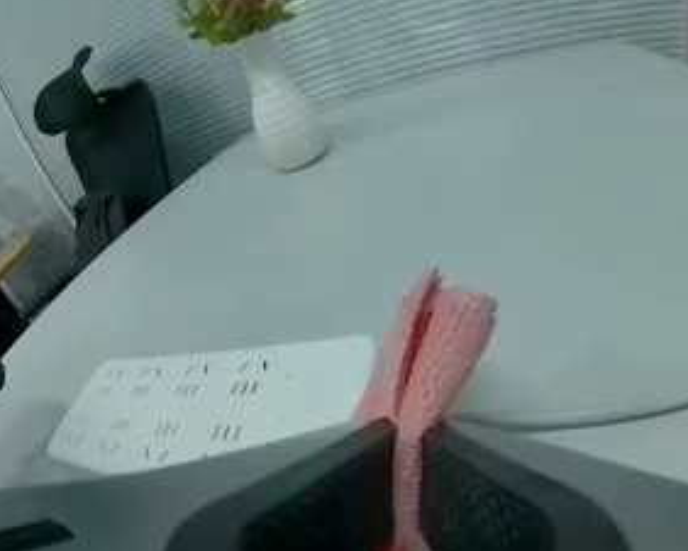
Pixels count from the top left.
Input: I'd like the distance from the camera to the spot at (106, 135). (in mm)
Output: About 982 mm.
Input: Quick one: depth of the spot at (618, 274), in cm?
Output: About 18.1 cm.
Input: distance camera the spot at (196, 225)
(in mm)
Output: About 535 mm.
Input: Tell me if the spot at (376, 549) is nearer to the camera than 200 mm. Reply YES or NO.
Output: YES.
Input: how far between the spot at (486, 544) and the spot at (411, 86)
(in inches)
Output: About 34.9 in.
